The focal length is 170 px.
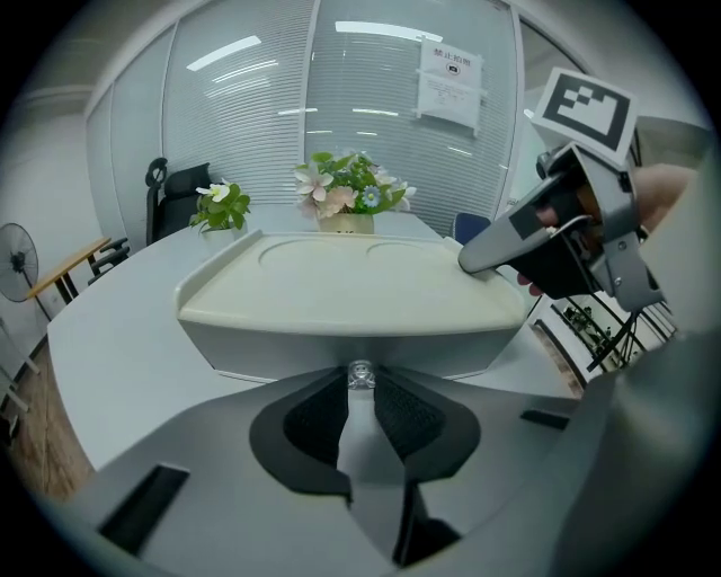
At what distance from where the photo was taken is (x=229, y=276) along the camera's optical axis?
0.361 ft

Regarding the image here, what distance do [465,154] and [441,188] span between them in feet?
0.760

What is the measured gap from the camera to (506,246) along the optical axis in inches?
3.88

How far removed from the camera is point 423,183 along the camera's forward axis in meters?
0.760

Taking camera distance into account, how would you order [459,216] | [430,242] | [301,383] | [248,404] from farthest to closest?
[459,216]
[430,242]
[301,383]
[248,404]

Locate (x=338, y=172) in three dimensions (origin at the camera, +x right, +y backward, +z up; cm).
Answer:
(-3.8, -26.8, 20.1)

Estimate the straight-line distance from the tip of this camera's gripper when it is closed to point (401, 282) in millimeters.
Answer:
62

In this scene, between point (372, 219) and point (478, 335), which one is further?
point (372, 219)

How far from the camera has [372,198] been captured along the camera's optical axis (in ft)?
0.859

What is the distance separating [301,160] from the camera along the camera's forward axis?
698 millimetres

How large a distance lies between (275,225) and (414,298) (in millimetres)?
516

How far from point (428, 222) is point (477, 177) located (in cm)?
37.7

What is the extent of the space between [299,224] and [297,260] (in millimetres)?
419

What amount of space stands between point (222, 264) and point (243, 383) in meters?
0.099

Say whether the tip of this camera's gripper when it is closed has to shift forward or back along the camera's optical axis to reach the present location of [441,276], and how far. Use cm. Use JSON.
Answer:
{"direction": "forward", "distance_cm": 2.4}

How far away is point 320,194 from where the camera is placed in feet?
0.808

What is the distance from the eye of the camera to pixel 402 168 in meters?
0.727

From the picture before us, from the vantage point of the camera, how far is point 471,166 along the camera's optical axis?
2.258 ft

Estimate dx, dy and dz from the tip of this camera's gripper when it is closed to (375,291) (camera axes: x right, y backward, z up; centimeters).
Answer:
(0.2, -0.1, 5.0)

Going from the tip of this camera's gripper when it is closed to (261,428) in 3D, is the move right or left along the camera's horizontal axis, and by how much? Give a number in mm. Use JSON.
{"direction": "left", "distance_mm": 40}

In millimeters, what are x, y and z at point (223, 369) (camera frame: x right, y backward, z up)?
(-109, -106, -67)

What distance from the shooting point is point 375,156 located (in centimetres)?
70.0

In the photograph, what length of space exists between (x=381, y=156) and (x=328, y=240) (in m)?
0.786

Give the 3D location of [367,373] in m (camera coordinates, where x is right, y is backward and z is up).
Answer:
(0.005, -0.104, -0.057)

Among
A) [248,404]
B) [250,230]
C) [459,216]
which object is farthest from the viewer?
[459,216]

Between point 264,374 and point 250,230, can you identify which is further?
point 250,230

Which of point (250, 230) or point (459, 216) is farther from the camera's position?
point (459, 216)
